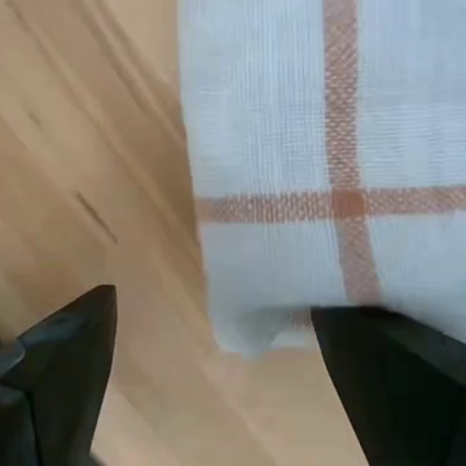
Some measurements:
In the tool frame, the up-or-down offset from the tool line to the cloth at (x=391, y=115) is 1.9 inches up.
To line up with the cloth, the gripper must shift right.
